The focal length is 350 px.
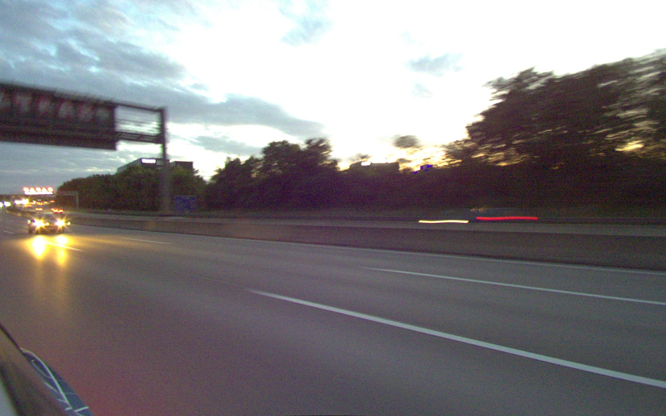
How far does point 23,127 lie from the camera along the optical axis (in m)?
23.0

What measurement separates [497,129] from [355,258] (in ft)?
94.8

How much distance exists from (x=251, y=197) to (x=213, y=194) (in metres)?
13.6

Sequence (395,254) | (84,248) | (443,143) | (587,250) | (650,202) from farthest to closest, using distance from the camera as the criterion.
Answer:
1. (443,143)
2. (650,202)
3. (84,248)
4. (395,254)
5. (587,250)

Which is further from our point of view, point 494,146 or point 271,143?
point 271,143

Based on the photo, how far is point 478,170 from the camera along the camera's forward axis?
35.5 meters

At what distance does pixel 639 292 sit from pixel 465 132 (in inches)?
1360

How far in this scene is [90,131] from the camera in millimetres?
25740

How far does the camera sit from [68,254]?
42.5 ft

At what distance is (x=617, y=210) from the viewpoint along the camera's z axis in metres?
27.5

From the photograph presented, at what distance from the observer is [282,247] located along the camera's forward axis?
48.7 ft

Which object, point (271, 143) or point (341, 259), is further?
point (271, 143)

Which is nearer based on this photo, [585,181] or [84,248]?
[84,248]

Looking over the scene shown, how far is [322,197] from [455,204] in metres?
18.5

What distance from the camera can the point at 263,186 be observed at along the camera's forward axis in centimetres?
5914

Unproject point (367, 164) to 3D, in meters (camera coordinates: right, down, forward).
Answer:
(6.31, -6.52, 54.98)

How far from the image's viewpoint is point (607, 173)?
2860 cm

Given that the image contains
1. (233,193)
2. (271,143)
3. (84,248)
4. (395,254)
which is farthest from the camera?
(233,193)

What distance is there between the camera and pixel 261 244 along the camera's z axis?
16.1 metres

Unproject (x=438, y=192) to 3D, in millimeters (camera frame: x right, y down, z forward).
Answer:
(12343, -1503, 38386)

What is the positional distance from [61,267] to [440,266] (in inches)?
413

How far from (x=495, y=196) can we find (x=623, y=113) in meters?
12.0

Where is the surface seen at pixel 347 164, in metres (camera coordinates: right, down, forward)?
(2.91, -6.05, 51.41)
